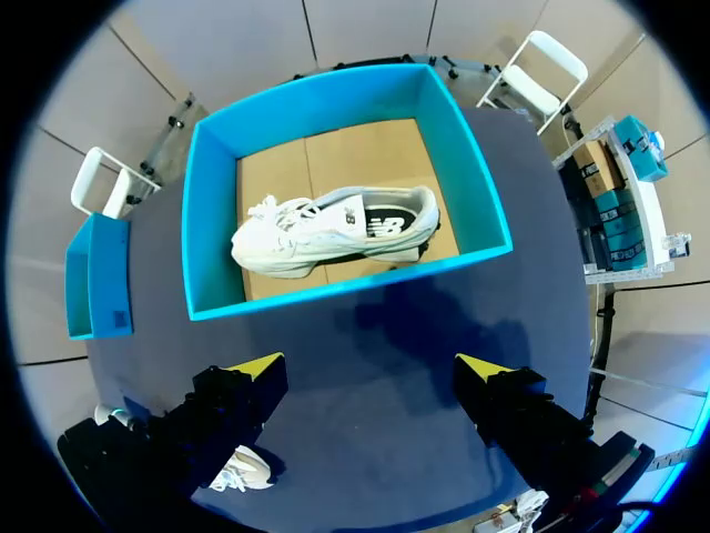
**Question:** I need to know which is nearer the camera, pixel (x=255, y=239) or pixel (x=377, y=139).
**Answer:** Pixel (x=255, y=239)

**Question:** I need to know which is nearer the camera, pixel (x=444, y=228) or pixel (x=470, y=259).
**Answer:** Pixel (x=470, y=259)

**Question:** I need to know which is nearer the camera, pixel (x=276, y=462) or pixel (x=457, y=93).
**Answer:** Pixel (x=276, y=462)

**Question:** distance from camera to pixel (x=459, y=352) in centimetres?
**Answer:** ~34.3 cm

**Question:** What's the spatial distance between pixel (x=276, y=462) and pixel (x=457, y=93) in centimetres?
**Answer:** ~210.5 cm

